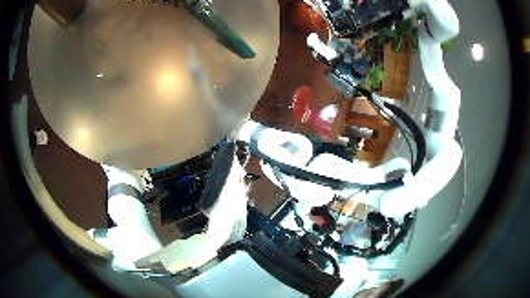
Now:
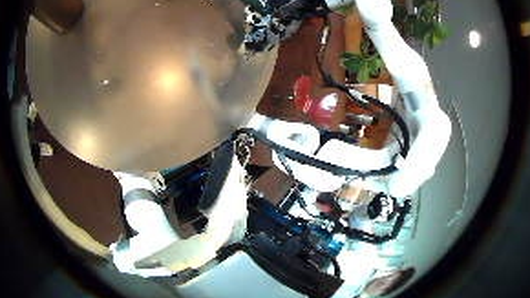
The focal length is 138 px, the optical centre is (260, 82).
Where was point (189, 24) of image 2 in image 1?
[187, 25]
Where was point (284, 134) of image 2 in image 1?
[276, 142]
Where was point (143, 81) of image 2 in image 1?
[137, 77]
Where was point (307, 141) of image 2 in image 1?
[299, 152]
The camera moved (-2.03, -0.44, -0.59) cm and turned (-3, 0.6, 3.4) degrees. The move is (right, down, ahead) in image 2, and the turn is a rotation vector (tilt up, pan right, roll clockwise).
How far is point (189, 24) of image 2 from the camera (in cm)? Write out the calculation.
In image 1: (187, 25)
Lens distortion: too large to triangulate
Depth ≈ 31.3 cm
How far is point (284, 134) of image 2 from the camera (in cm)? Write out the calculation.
In image 1: (276, 142)
Lens distortion: small
Corrected for the turn = (276, 142) rotated by (3, -0.6, -3.4) degrees = (277, 133)
Parallax in x = 277 - 284 = -7 px, too small to triangulate
Depth ≈ 39.6 cm
